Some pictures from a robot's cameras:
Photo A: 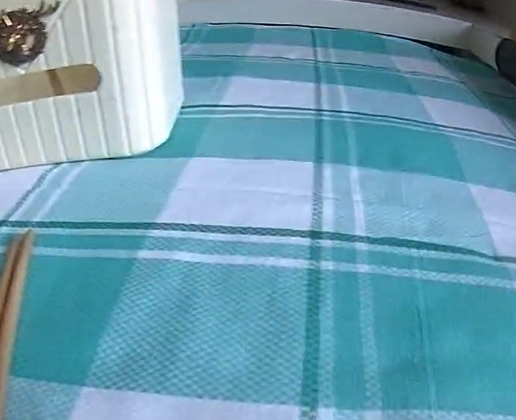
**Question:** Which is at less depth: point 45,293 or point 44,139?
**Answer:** Point 45,293

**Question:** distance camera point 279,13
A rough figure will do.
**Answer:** About 65 cm

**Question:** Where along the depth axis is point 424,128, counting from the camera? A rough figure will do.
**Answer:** About 34 cm

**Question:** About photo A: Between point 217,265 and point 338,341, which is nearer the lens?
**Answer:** Point 338,341

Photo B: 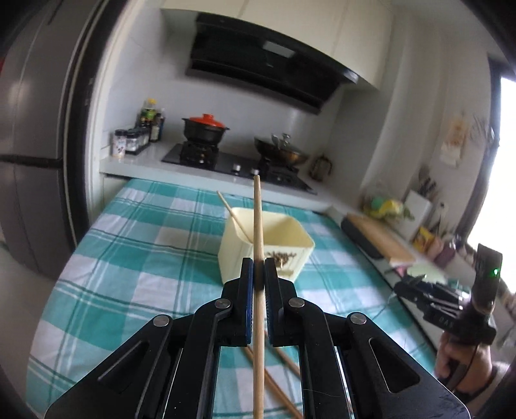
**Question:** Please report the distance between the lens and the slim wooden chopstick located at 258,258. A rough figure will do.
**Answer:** About 13 cm

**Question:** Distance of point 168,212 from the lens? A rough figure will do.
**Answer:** About 55 cm

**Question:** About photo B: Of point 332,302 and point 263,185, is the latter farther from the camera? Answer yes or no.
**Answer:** Yes

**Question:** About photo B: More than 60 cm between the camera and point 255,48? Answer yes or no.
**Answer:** Yes

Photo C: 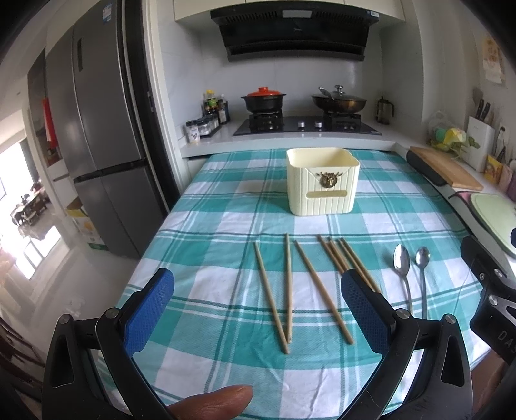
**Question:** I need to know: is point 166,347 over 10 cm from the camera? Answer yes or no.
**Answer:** Yes

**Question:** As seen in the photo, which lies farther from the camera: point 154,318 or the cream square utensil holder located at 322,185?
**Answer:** The cream square utensil holder located at 322,185

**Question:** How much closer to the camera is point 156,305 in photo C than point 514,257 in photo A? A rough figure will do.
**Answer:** 13 cm

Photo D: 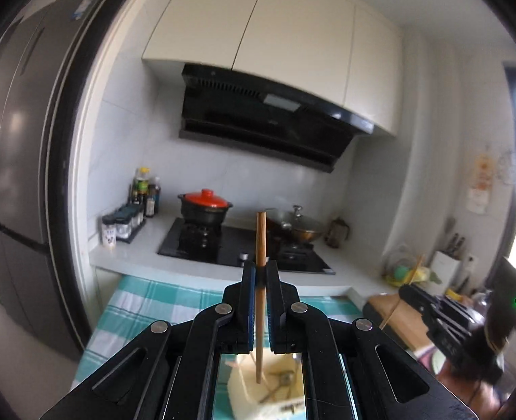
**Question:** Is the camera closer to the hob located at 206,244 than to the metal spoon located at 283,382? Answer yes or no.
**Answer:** No

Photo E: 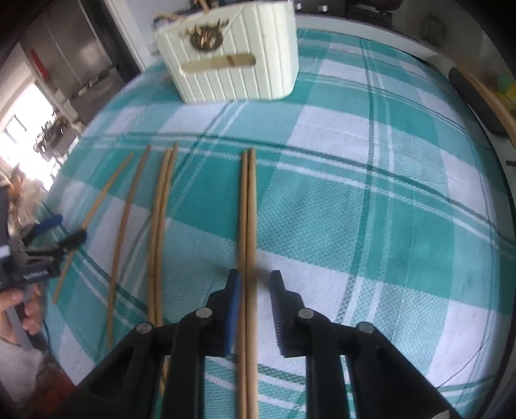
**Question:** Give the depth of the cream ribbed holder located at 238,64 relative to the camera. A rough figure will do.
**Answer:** About 17 cm

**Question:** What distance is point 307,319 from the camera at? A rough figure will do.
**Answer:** About 7 cm

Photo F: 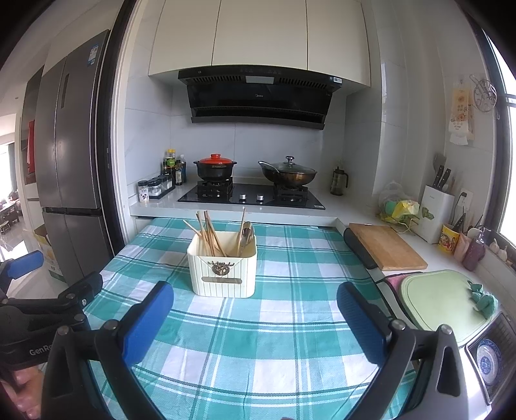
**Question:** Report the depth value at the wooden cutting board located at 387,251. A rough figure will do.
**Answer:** About 56 cm

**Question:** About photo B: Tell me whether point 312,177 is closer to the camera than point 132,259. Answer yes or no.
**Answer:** No

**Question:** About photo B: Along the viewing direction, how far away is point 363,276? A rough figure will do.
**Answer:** About 56 cm

